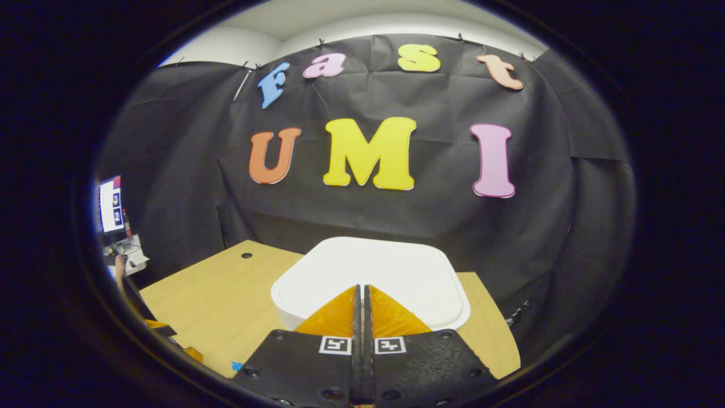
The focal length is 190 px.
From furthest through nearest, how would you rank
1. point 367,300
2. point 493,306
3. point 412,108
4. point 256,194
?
point 256,194
point 412,108
point 493,306
point 367,300

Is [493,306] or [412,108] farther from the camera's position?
[412,108]

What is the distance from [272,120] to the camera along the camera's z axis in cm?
71.6

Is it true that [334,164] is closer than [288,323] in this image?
No

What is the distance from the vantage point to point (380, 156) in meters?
0.63

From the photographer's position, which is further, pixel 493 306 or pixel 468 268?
pixel 468 268

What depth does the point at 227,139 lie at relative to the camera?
2.509 feet

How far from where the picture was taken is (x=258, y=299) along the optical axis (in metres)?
0.44

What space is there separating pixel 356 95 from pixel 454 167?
0.51 metres

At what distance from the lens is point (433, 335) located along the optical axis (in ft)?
0.22

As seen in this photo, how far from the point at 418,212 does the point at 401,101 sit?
49.4 centimetres

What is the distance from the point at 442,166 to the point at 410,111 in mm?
267

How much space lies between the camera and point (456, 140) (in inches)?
21.08

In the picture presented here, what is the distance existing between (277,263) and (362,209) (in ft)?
1.46

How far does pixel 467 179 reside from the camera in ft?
1.78

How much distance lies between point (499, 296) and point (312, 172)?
1.04 meters

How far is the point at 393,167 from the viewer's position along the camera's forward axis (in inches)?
24.68

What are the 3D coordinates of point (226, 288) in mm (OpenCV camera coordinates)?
(-489, 308, 440)

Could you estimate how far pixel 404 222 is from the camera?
65.3 centimetres

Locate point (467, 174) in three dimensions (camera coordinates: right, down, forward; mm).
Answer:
(354, -145, 540)

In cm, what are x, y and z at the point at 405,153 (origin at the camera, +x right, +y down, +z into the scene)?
(14.6, -23.3, 60.5)

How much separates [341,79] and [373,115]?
0.952ft

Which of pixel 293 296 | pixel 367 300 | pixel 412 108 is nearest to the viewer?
pixel 367 300
